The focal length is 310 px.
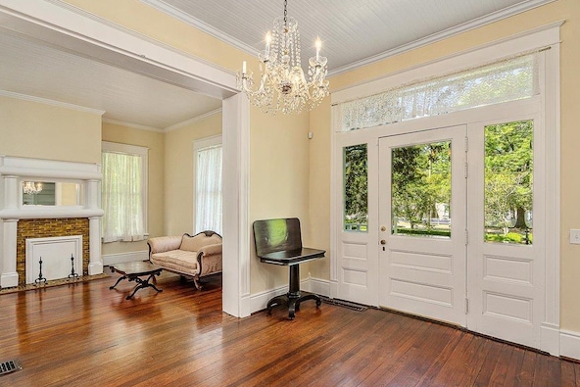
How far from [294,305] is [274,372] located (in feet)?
4.22

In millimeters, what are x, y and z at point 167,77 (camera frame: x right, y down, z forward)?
(-1236, -1165, 3213)

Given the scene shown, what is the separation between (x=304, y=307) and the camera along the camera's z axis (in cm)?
403

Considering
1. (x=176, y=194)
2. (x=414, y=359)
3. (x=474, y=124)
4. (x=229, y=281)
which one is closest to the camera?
(x=414, y=359)

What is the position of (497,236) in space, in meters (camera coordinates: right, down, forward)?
(2.06, 0.43, 3.07)

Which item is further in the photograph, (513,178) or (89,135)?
(89,135)

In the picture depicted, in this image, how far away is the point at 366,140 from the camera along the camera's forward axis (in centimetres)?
403

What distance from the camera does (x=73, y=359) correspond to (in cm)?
274

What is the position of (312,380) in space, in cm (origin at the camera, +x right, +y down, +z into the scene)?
(17, 141, 236)

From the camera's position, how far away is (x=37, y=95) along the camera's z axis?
5.28 metres

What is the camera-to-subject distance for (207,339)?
10.2 feet

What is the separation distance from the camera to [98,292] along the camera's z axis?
484cm

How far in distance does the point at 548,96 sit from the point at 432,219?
1560 mm

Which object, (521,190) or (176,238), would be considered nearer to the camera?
(521,190)

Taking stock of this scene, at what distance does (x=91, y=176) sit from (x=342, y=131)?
470 cm

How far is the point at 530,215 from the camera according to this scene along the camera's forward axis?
9.46 ft

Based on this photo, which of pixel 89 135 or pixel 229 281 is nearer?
pixel 229 281

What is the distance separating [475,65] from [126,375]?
4228mm

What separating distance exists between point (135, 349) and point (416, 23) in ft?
13.7

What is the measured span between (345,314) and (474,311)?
4.53 feet

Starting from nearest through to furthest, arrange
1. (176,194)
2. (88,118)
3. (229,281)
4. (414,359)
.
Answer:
(414,359) < (229,281) < (88,118) < (176,194)

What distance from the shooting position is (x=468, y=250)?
3217 mm

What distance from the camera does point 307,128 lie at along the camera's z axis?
4603mm
